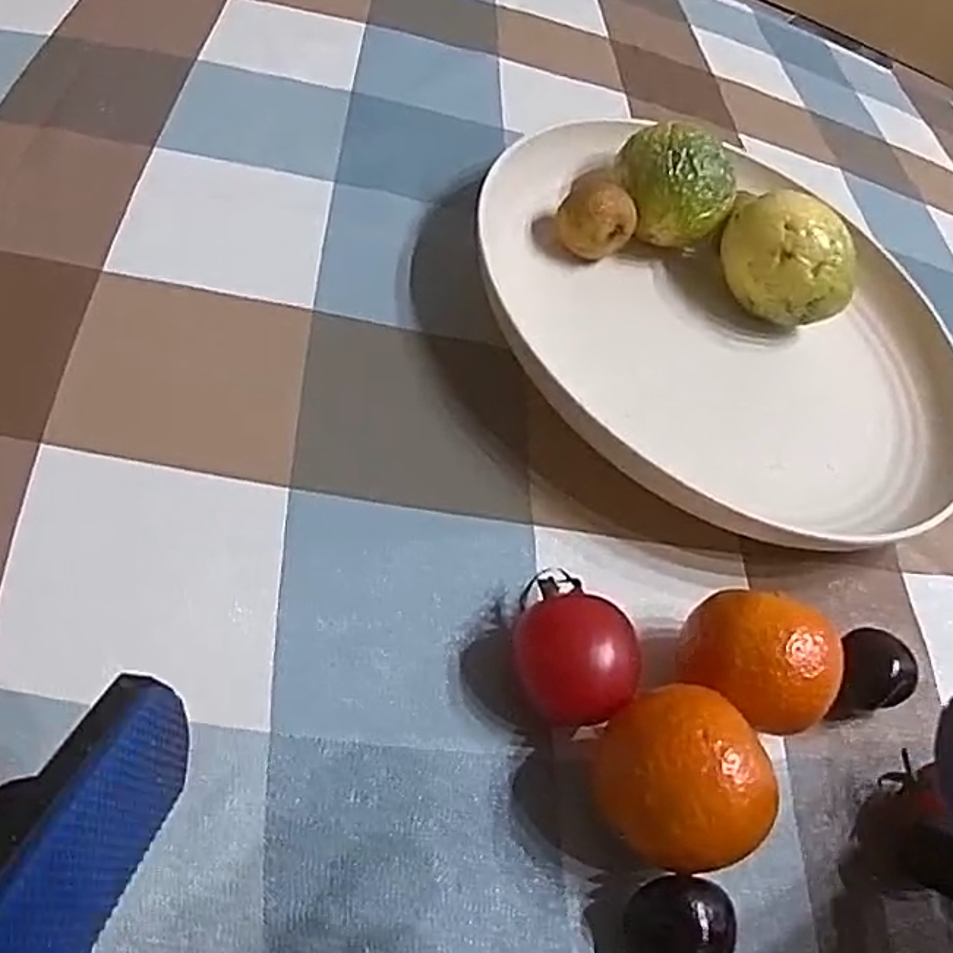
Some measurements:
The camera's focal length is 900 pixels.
If the screen darkens row by row starting at the top, which of the tomato @ (578, 646) or the green fruit @ (675, 164) goes dark first?

The green fruit.

If the two were slid sideways, each keeping its distance from the camera, until they overlapped in the picture, which of the green fruit @ (675, 164) or the tomato @ (578, 646) would be on top?

The tomato.

Calling sorted(objects, key=lambda o: o.y) on pixel coordinates with y pointing down, which is last, the green fruit @ (675, 164) or the tomato @ (578, 646)?

The tomato.

